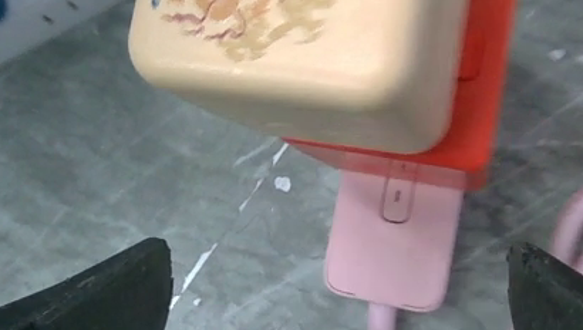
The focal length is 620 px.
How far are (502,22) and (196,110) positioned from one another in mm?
151

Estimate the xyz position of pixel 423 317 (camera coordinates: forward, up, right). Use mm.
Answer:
(236, -60, 52)

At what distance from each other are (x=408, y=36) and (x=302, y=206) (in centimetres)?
15.7

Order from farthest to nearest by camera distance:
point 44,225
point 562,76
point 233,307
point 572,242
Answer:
point 44,225
point 233,307
point 562,76
point 572,242

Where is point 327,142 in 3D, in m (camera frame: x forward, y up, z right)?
(0.154, 0.005, 0.009)

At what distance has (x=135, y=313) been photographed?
0.128 meters

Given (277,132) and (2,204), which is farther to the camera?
(2,204)

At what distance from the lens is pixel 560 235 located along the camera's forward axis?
19.2 centimetres

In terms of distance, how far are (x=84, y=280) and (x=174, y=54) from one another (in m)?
0.044

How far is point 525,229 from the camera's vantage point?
0.751 feet

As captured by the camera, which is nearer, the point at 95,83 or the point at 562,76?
the point at 562,76

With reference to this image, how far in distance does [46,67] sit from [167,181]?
82 millimetres

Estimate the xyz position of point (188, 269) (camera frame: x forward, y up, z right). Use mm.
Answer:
(265, -44, -42)

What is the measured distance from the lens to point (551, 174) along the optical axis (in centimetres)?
22.9

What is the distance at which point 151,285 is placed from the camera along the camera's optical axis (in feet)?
0.454

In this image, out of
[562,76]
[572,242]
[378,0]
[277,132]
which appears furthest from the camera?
[562,76]

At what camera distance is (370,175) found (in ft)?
0.725

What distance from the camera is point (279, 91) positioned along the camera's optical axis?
0.110 m

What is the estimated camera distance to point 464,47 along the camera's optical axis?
0.157 metres

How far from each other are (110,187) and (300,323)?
0.340 feet

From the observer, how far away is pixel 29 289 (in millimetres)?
284

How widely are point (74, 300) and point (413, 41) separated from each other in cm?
7.1

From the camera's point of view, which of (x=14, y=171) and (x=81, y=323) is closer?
(x=81, y=323)
